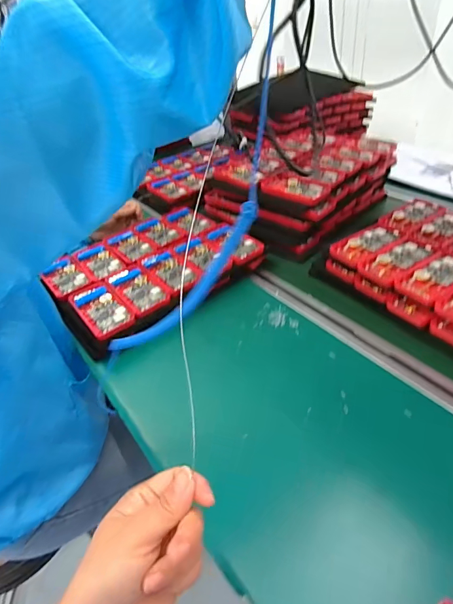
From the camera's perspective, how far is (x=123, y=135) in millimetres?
258

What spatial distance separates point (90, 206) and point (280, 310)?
385 millimetres

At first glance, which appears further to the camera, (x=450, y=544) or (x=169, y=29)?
(x=450, y=544)

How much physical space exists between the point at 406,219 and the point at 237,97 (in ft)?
2.215

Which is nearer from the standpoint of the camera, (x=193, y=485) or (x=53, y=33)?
(x=53, y=33)

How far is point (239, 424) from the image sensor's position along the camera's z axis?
1.861 feet

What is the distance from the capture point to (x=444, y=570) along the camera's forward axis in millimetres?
436

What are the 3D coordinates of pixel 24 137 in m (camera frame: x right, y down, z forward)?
(-0.133, -0.108, 0.261)

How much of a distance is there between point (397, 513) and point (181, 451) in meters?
0.291

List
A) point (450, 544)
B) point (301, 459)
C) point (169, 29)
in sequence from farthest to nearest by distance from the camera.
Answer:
point (301, 459)
point (450, 544)
point (169, 29)

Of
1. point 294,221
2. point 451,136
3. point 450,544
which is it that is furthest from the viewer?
point 451,136

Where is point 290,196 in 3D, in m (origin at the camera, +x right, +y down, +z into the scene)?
(0.118, -0.195, 0.732)

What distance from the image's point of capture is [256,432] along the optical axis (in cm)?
56.1

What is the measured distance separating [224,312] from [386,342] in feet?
0.813

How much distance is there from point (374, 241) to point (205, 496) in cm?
52.0

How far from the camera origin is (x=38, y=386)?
49.7cm

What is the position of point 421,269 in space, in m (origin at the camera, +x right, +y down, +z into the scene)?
(0.285, -0.047, 0.578)

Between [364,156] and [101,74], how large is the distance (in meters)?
0.726

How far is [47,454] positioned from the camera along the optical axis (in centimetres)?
53.9

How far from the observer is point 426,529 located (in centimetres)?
45.1

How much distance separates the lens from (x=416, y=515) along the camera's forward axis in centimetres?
45.9

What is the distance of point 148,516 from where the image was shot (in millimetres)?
268

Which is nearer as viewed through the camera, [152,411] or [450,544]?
[450,544]
